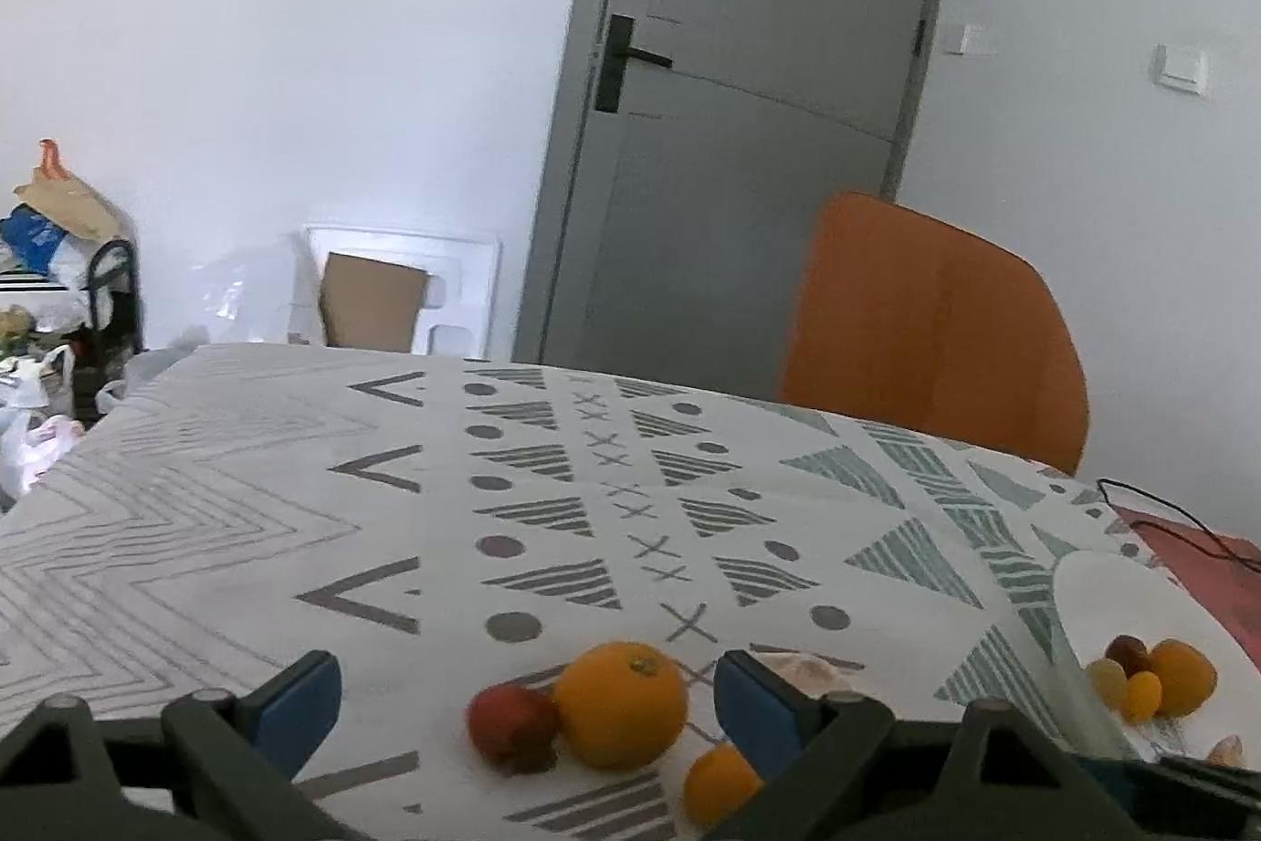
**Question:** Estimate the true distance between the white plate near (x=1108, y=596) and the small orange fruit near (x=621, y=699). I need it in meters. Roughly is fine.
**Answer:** Approx. 0.30 meters

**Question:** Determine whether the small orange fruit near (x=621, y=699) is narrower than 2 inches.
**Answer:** Yep

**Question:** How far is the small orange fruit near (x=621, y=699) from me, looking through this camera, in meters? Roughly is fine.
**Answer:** Approx. 0.18 meters

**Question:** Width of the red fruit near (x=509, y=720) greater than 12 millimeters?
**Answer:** Yep

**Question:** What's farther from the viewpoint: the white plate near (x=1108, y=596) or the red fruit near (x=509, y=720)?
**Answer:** The white plate

